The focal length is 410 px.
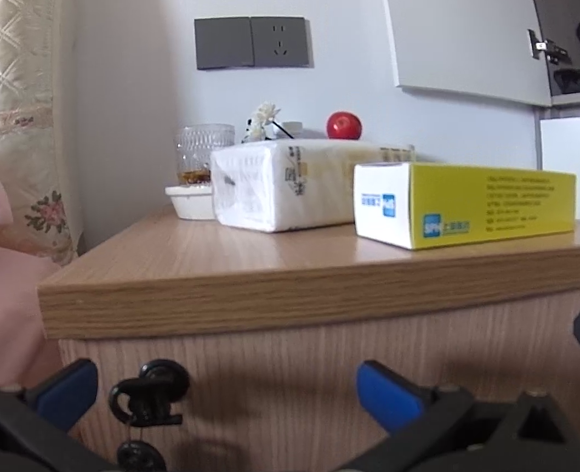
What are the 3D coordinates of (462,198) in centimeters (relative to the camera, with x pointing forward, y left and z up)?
(18.8, -8.6, 2.0)

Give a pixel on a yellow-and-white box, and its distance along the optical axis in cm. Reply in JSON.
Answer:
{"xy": [464, 202], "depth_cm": 18.9}

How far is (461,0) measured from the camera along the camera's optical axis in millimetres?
585

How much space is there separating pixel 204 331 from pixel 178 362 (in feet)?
0.075

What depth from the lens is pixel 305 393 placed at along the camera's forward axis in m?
0.178

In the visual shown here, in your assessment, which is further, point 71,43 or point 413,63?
point 413,63

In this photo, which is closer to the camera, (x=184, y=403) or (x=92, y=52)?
(x=184, y=403)

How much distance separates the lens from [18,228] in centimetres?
40.9

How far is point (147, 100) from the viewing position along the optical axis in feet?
1.787

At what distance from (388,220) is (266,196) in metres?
0.078

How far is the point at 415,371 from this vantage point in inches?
7.32

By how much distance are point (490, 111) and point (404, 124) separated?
0.188 m

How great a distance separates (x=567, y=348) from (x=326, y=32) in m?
0.548

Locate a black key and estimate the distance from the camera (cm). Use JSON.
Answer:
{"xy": [149, 394], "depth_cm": 14.6}

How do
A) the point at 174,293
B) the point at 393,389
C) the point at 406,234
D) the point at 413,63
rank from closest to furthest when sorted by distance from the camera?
the point at 393,389 < the point at 174,293 < the point at 406,234 < the point at 413,63

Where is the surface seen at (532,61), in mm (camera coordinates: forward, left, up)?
(622, -473, 337)

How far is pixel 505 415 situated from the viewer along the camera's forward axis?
77mm

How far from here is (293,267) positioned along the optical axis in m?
0.160

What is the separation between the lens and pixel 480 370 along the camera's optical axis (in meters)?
0.194
